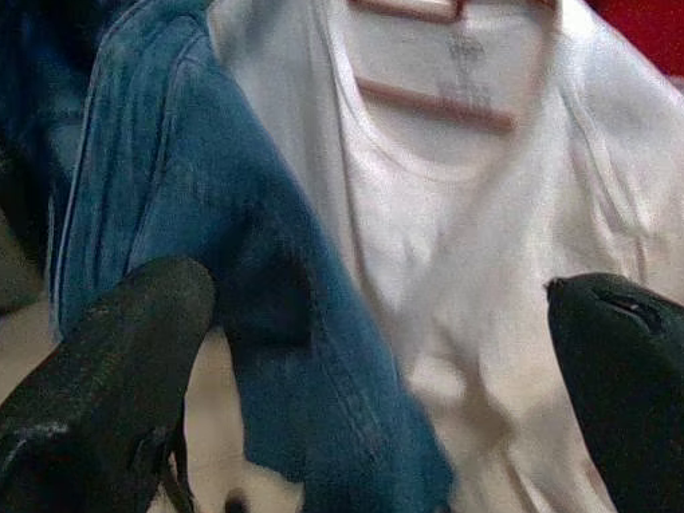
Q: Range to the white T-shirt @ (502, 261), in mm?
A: 351 mm.
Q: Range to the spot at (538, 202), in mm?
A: 328 mm.
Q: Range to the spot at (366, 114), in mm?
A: 363 mm.
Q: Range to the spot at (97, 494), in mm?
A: 67 mm.
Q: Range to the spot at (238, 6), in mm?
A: 370 mm.
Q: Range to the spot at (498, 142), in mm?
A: 341 mm.
